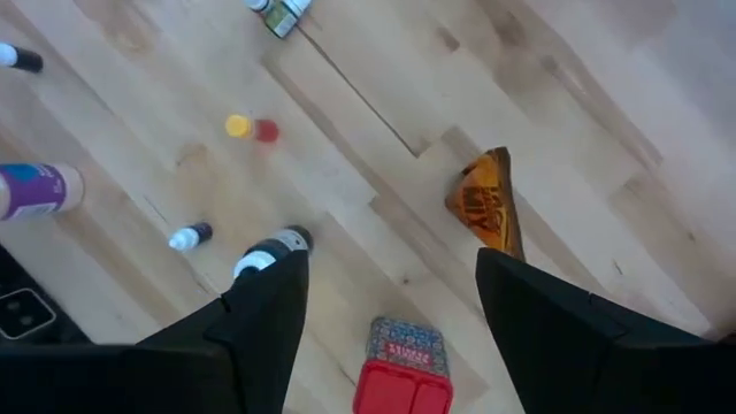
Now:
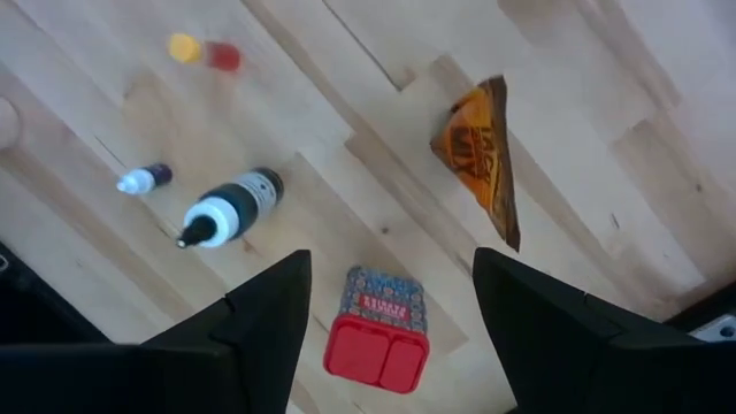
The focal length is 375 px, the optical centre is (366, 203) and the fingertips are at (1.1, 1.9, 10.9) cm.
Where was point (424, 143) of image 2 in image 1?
[440, 201]
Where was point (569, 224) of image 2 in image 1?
[577, 273]
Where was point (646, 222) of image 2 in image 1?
[648, 270]
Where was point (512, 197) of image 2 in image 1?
[520, 246]
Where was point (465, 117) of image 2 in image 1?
[475, 179]
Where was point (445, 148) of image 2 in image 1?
[459, 206]
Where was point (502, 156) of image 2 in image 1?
[510, 212]
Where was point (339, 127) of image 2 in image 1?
[364, 189]
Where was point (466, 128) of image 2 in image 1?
[477, 188]
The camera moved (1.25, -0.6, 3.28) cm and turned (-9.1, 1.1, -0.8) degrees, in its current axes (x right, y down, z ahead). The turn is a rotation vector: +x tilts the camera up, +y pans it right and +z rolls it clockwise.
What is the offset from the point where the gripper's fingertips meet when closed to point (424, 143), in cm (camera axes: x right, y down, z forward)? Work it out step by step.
Same point in image 1: (440, 201)
Lens distortion: small, but there's too little parallax to triangulate reliably
Estimated depth ≈ 28.1 cm
Right of the camera = (x - centre x) * depth / focal length = (424 - 366) * 28.1 / 375 = 4.3 cm
Down from the camera = (y - centre y) * depth / focal length = (143 - 203) * 28.1 / 375 = -4.5 cm
From the fingertips = (right, down, depth) - fingertips = (4.3, -4.5, 28.1) - (1.1, 1.9, 10.9) = (3.2, -6.4, 17.2) cm
If I closed now, would that point be between the fingertips? no
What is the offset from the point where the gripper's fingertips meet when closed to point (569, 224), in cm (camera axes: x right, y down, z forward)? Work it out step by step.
Same point in image 1: (577, 273)
Lens distortion: small
Corrected for the turn = (577, 273) rotated by (9.1, -1.1, 0.8) degrees = (564, 215)
Parallax in y = 215 - 224 = -9 px, too small to triangulate
Estimated depth ≈ 28.6 cm
Right of the camera ≈ 15.7 cm
Down from the camera ≈ 1.6 cm
From the fingertips = (right, down, depth) - fingertips = (15.7, 1.6, 28.6) - (1.1, 1.9, 10.9) = (14.6, -0.3, 17.7) cm
If I closed now, would that point be between the fingertips? no
